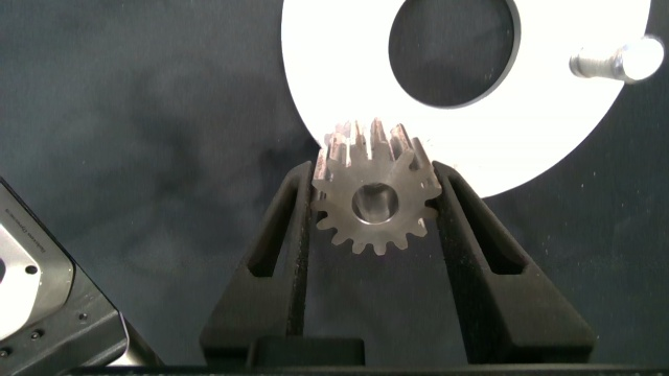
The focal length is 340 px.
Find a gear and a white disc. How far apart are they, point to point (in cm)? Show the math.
Gear: pixel (379, 204), depth ≈ 11.7 cm
White disc: pixel (500, 137), depth ≈ 14.6 cm
Offset in the image plane ≈ 6.2 cm
Depth offset = 14.6 − 11.7 = 2.9 cm
Straight-line distance = √(offset in the image plane² + depth offset²) = √(6.2² + 2.9²) = 6.8 cm
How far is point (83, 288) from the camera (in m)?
0.30
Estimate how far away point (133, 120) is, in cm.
16.9
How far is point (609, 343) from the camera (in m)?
0.19
